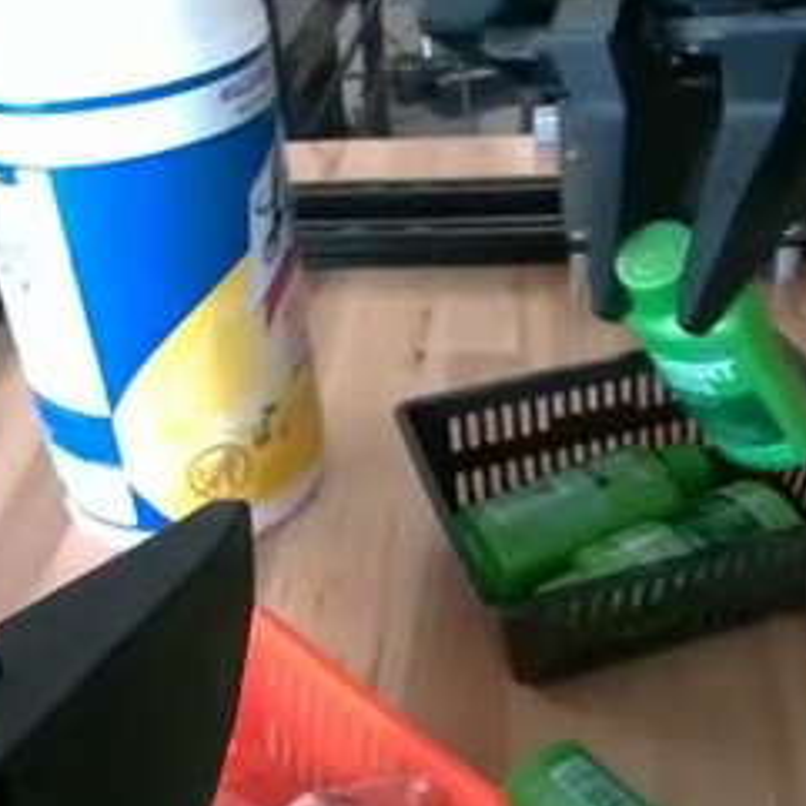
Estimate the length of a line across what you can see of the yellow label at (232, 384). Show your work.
True span ≈ 7.4 cm
Edges: (117, 406), (312, 370)
Span in pixels = √((312 − 117)² + (406 − 370)²) = 198 px
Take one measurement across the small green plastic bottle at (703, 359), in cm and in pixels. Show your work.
True span ≈ 3.3 cm
Edges: (667, 384), (770, 315)
Span in pixels = √((770 − 667)² + (384 − 315)²) = 124 px
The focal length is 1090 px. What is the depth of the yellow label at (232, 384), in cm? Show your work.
Distance = focal length × true span / span in pixels = 1090 × 7.4 / 198 = 40.7 cm
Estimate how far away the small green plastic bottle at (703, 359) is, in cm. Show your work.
Distance = focal length × true span / span in pixels = 1090 × 3.3 / 124 = 29.0 cm
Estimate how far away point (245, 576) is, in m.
0.106
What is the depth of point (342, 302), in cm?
58.4
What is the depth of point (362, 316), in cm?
57.2
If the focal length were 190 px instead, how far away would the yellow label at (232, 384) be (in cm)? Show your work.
Distance = focal length × true span / span in pixels = 190 × 7.4 / 198 = 7.1 cm
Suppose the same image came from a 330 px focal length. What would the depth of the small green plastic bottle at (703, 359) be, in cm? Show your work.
Distance = focal length × true span / span in pixels = 330 × 3.3 / 124 = 8.8 cm
